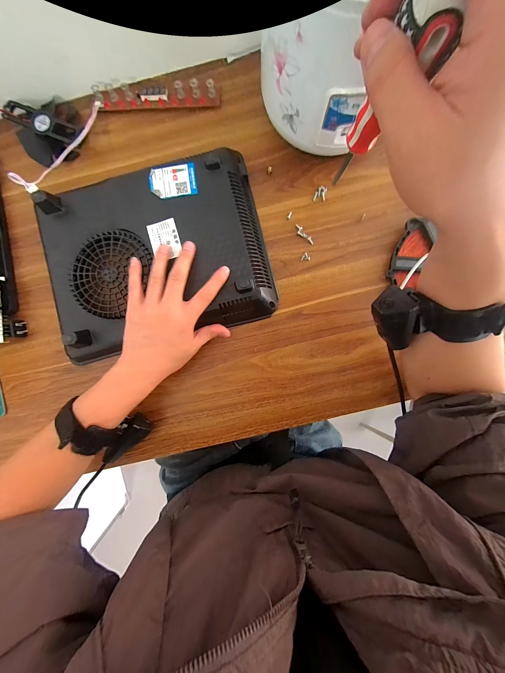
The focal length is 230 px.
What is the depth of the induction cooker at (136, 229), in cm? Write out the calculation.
Edges: (50, 283), (261, 229)
Actual size ≈ 32.1 cm
Size in the image = √((261 − 50)² + (283 − 229)²) = 218 px
Depth = focal length × actual size / size in the image = 230 × 32.1 / 218 = 33.9 cm
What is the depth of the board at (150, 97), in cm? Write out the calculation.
Edges: (94, 97), (220, 92)
Actual size ≈ 20.0 cm
Size in the image = √((220 − 94)² + (97 − 92)²) = 126 px
Depth = focal length × actual size / size in the image = 230 × 20.0 / 126 = 36.5 cm
